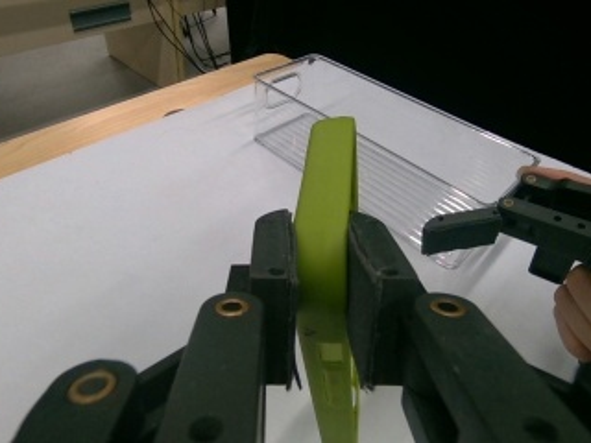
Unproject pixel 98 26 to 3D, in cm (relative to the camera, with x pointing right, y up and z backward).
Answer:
(-67.9, 67.3, -134.1)

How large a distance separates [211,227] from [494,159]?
270 millimetres

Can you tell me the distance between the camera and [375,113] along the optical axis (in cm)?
45.8

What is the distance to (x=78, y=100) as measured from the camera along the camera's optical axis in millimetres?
1658

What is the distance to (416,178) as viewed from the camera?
1.037 feet

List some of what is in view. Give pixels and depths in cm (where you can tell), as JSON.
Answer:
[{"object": "tray", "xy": [399, 157]}, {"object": "green case", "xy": [329, 185], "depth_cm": 9.8}]

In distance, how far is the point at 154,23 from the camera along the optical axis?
148.8cm

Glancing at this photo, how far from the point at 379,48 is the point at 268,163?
909 millimetres

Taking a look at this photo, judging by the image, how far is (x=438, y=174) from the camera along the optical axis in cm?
41.1

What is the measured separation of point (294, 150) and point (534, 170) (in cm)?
22.8

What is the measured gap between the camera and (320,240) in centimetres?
8.6

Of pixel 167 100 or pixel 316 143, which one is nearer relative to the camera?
pixel 316 143

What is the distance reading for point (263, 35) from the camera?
56.60 inches

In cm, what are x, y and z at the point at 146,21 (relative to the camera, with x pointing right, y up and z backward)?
(-55.4, 74.6, -145.7)

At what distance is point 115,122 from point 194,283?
0.937 feet

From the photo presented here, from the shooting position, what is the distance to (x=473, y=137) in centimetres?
39.1

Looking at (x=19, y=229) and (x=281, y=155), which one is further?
(x=281, y=155)

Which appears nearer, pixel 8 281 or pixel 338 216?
pixel 338 216
